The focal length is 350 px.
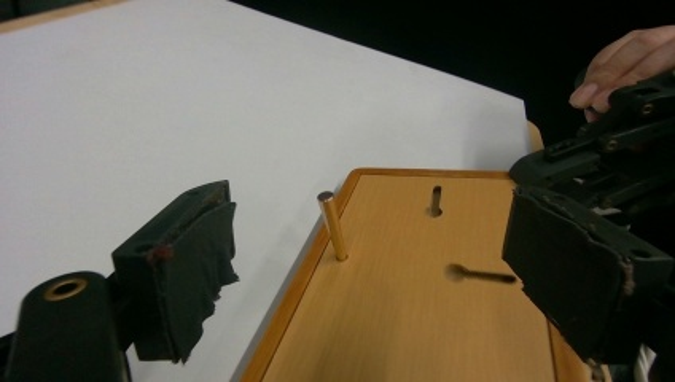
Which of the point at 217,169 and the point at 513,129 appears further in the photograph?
the point at 513,129

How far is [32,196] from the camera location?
0.648ft

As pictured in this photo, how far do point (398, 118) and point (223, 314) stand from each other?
0.844 feet

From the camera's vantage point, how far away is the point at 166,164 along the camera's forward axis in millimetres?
238

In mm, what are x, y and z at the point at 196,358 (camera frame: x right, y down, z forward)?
(-64, 76, 155)

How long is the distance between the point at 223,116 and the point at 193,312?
24.3 cm

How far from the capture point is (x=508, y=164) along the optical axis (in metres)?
0.336

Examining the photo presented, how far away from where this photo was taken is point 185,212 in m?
0.076

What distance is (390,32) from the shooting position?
596mm

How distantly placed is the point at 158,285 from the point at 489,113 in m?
0.423

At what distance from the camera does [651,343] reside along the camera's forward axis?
61 millimetres

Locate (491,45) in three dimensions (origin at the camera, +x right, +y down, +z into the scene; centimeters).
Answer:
(23.7, -22.6, 53.1)

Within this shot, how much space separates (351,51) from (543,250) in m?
0.427

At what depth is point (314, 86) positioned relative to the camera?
1.197 ft

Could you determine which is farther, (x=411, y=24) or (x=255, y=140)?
(x=411, y=24)

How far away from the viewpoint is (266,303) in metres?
0.182

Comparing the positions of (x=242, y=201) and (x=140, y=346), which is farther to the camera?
(x=242, y=201)
